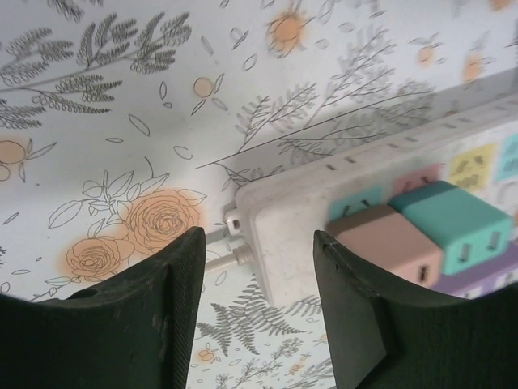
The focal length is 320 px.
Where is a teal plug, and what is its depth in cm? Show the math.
Position in the image: (470, 230)
Edge pixels: (429, 185), (488, 259)
Span in pixels = sqrt((488 - 429)^2 + (259 - 185)^2) = 95 px
Actual span: about 4.9 cm
Distance = focal length * actual span / span in pixels = 320 * 4.9 / 95 = 16.5 cm
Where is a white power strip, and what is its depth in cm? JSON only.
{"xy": [278, 215], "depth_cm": 16.3}
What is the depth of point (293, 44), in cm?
15.7
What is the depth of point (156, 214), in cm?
17.4
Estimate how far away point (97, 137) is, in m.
0.146
